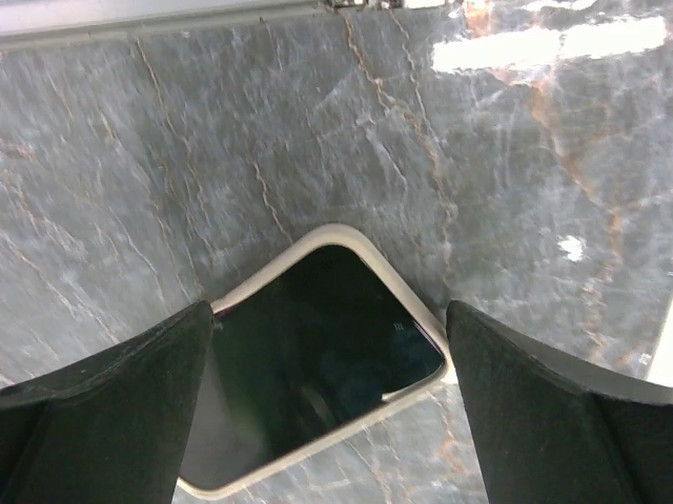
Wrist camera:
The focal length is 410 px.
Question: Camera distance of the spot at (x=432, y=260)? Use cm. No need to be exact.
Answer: Close to 15 cm.

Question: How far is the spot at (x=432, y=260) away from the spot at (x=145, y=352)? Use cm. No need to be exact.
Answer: Close to 10 cm.

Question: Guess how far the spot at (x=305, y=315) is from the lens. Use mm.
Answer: Depth: 153 mm.

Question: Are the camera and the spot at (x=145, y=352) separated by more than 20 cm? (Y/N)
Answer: N.

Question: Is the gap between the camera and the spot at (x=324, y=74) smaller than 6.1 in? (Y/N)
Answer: Y.

